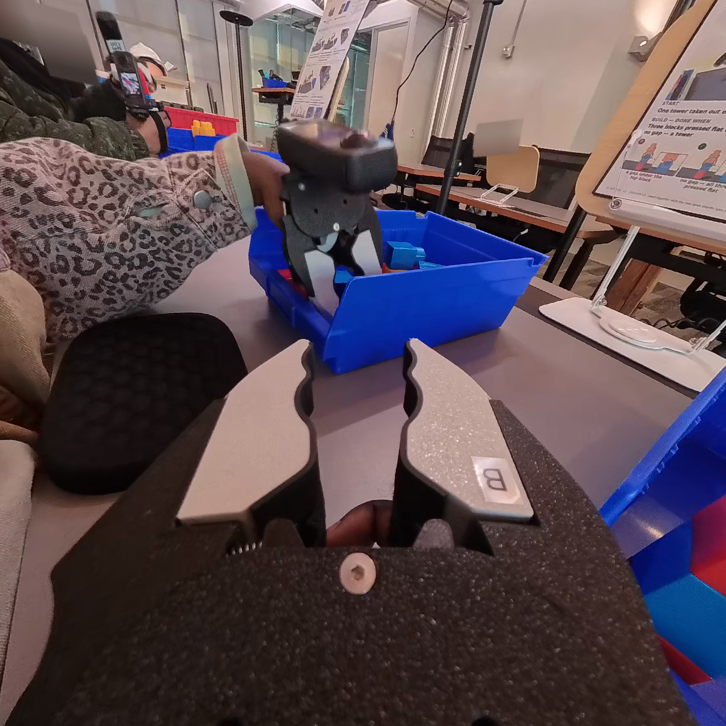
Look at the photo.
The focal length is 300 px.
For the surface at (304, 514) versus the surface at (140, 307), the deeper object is the surface at (140, 307).
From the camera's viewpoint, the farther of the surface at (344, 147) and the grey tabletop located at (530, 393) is the grey tabletop located at (530, 393).
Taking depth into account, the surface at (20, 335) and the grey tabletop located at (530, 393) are 42.4 centimeters apart.
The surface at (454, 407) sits 9.0 centimeters from the camera.
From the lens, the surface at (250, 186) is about 29.3 centimeters away.
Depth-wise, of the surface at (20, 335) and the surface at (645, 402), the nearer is the surface at (20, 335).
